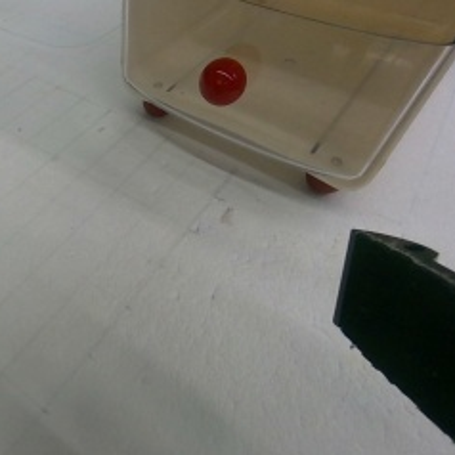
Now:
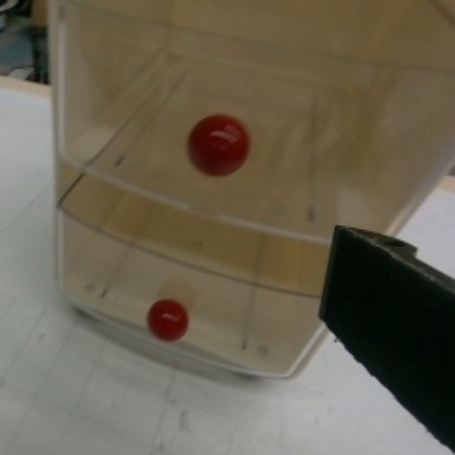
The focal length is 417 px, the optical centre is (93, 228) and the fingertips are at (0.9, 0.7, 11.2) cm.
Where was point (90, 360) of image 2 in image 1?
[144, 153]
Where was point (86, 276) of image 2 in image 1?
[156, 75]
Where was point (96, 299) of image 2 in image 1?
[161, 92]
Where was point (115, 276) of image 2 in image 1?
[185, 77]
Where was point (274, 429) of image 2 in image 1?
[327, 241]
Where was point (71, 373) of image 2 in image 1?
[123, 160]
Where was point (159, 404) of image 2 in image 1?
[206, 198]
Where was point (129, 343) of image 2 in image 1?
[188, 145]
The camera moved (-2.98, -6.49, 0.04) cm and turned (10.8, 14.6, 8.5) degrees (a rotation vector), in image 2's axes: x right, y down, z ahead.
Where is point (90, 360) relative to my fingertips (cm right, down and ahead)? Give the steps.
Match in image 1: (144, 153)
Lens distortion: small
With the camera's turn undone = (144, 153) rotated by (-10.8, -14.6, -8.5) degrees = (32, 234)
Parallax in y = 234 − 360 = -126 px
Pixels from centre = 234 − 228 = 6 px
Depth = (focal length × move down − pixels from centre × move ahead) ÷ parallax = (417 × (-6.49) − 6 × 0.04) ÷ (-126) = (-2706.33 − 0.24) ÷ (-126) = -2706.57 ÷ (-126) = 21.5 cm
Right of the camera = (x − centre x) × depth ÷ focal length = (90 − 93) × 21.5 ÷ 417 = -0.2 cm
Down from the camera = (y − centre y) × depth ÷ focal length = (360 − 228) × 21.5 ÷ 417 = 6.8 cm
From the fingertips = (right, down, depth) − fingertips = (-0.2, 6.8, 21.5) − (0.9, 0.7, 11.2) = (-1.1, 6.1, 10.3) cm
Between the fingers? no
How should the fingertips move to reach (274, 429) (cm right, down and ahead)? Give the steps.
Match in image 1: (327, 241)
Lens distortion: small
With the camera's turn undone = (327, 241) rotated by (-10.8, -14.6, -8.5) degrees = (210, 291)
Parallax in y = 291 − 429 = -138 px
Pixels from centre = 291 − 228 = 63 px
Depth = (focal length × move down − pixels from centre × move ahead) ÷ parallax = (417 × (-6.49) − 63 × 0.04) ÷ (-138) = (-2706.33 − 2.52) ÷ (-138) = -2708.85 ÷ (-138) = 19.6 cm
Right of the camera = (x − centre x) × depth ÷ focal length = (274 − 93) × 19.6 ÷ 417 = 8.5 cm
Down from the camera = (y − centre y) × depth ÷ focal length = (429 − 228) × 19.6 ÷ 417 = 9.4 cm
From the fingertips = (right, down, depth) − fingertips = (8.5, 9.4, 19.6) − (0.9, 0.7, 11.2) = (7.6, 8.7, 8.4) cm
Between the fingers? no
